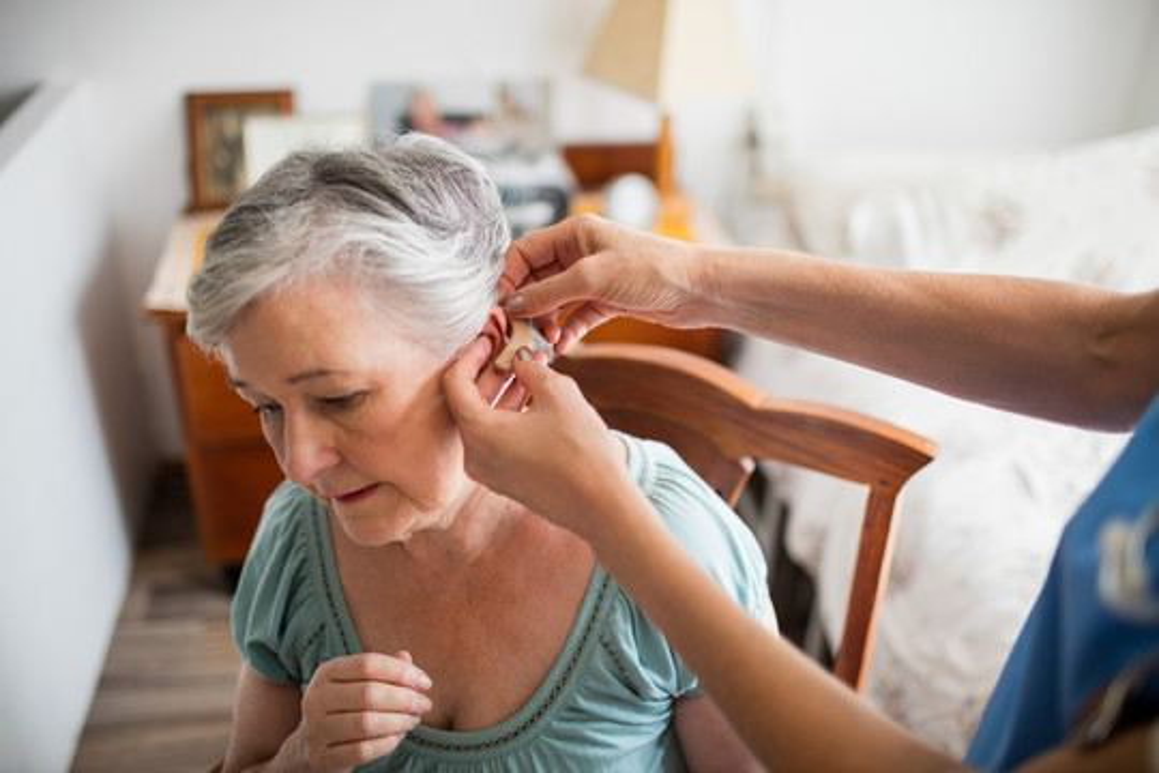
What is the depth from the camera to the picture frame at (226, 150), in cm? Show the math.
Edges: (225, 90), (224, 208)
Physical size parallel to the image plane ≈ 30.0 cm
Apparent size = √((225 - 224)² + (208 - 90)²) = 118 px
Focal length ≈ 920 px
Depth = focal length · physical size / apparent size = 920 · 30.0 / 118 = 233.9 cm
